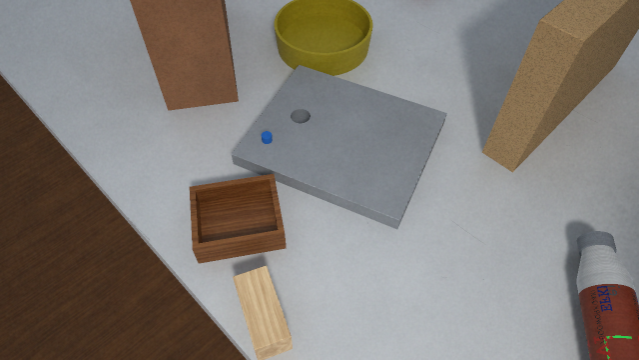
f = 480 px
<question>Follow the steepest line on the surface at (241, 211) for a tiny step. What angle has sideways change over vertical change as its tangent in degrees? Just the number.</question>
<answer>90</answer>
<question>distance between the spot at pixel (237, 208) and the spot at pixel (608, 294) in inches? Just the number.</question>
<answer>13.3</answer>
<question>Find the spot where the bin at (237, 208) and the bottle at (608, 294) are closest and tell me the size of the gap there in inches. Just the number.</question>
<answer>10.3</answer>
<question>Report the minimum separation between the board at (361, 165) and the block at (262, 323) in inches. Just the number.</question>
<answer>4.0</answer>
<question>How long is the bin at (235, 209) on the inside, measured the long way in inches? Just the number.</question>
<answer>2.9</answer>
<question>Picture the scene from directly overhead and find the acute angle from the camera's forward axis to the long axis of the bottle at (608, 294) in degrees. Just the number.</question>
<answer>8</answer>
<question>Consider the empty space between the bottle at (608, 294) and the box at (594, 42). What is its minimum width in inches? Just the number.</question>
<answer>3.8</answer>
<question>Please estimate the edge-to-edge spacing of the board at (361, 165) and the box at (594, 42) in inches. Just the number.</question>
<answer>2.0</answer>
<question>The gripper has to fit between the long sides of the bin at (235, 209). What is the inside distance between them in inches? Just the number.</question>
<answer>2.3</answer>
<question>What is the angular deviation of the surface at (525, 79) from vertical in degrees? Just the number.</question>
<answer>0</answer>
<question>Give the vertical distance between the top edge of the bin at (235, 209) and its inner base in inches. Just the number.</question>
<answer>0.9</answer>
